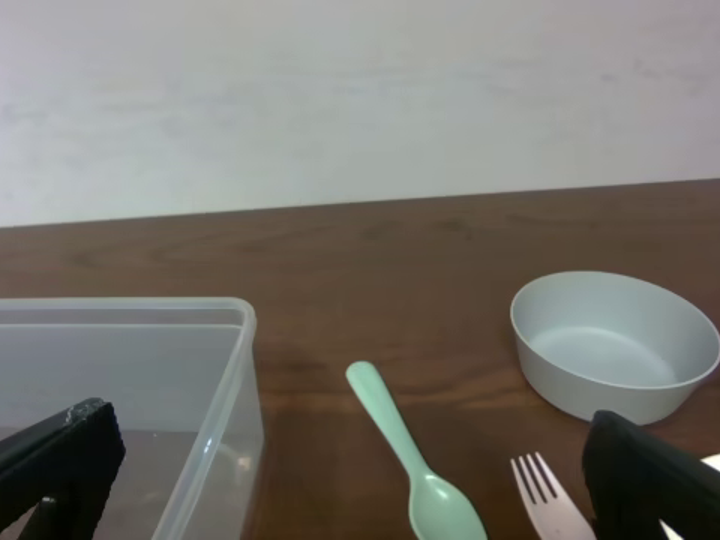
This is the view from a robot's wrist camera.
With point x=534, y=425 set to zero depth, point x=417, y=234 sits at 0.224 m.
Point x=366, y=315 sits 0.411 m from the camera.
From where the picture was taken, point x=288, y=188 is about 0.597 m away.
